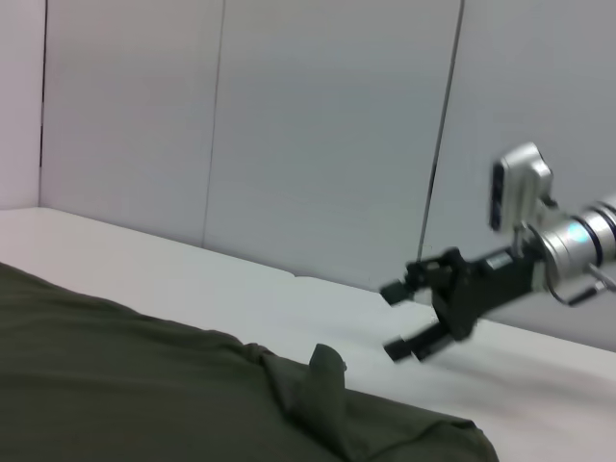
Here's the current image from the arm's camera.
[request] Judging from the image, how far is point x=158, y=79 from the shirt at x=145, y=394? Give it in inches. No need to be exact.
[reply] Around 26 inches.
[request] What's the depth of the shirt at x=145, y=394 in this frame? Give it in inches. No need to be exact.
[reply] 20 inches.
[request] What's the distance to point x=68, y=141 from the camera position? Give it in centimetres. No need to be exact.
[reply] Close to 110 centimetres.
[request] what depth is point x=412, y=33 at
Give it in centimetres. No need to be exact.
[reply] Roughly 82 centimetres.
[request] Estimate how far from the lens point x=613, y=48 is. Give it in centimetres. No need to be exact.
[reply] Around 73 centimetres.
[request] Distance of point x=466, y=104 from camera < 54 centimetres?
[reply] nope
